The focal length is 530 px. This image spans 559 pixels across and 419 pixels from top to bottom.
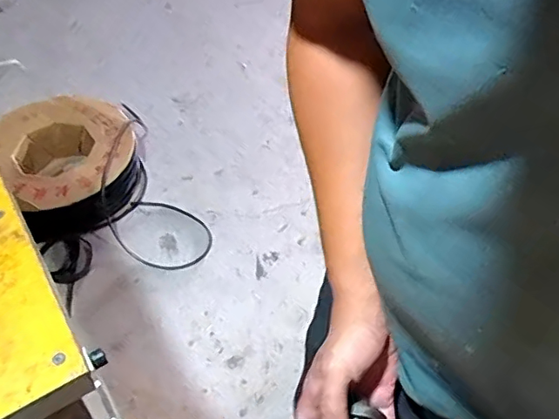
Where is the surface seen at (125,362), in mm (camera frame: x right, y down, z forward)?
(-395, 395, 1347)

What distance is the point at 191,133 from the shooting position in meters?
1.872

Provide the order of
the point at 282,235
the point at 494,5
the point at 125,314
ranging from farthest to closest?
the point at 282,235 → the point at 125,314 → the point at 494,5

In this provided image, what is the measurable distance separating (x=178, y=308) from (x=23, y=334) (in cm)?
104.5

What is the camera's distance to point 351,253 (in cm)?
44.2

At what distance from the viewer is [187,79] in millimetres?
2033

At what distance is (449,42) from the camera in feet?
0.678

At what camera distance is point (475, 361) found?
297 millimetres

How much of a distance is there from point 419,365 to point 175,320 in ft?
3.667

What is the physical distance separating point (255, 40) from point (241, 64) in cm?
14.2

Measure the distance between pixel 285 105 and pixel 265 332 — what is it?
891mm

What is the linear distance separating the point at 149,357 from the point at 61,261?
1.337ft

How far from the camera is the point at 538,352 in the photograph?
243 millimetres

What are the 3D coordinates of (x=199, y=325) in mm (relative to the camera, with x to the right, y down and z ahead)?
(-216, 315, 1426)

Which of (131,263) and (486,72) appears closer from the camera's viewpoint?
(486,72)

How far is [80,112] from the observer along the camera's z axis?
171.2 cm

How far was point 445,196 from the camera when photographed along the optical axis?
0.842 ft

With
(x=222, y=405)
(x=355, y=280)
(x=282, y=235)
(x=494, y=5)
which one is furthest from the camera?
(x=282, y=235)

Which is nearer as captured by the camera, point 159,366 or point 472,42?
point 472,42

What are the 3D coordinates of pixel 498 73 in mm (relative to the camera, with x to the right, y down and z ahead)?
(78, -48, 192)

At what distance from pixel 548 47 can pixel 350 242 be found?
0.284 metres

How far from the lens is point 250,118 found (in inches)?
75.45
